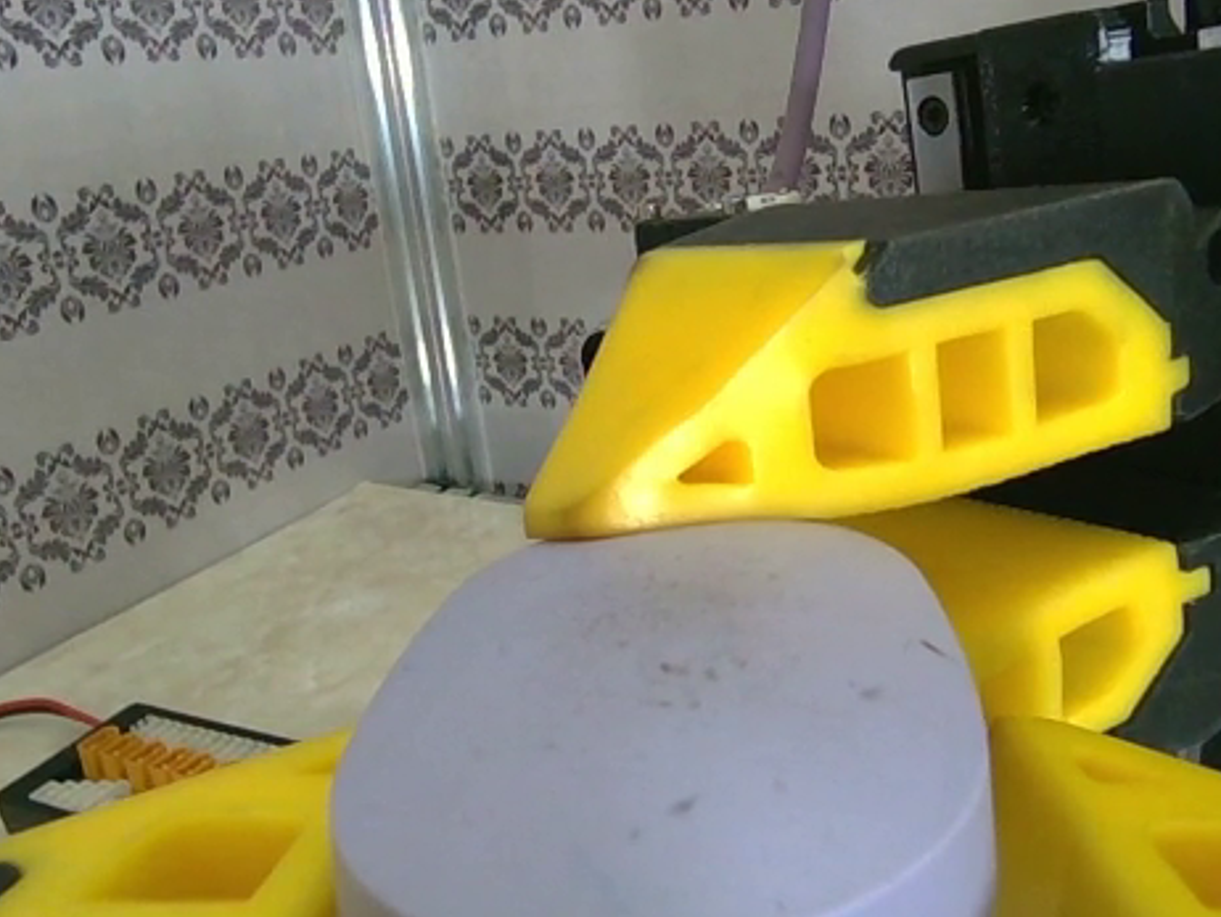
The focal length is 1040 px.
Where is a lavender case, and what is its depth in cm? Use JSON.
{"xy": [664, 725], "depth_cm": 6.3}
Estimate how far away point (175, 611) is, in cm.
59.1
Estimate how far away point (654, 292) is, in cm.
10.7
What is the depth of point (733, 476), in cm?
9.2
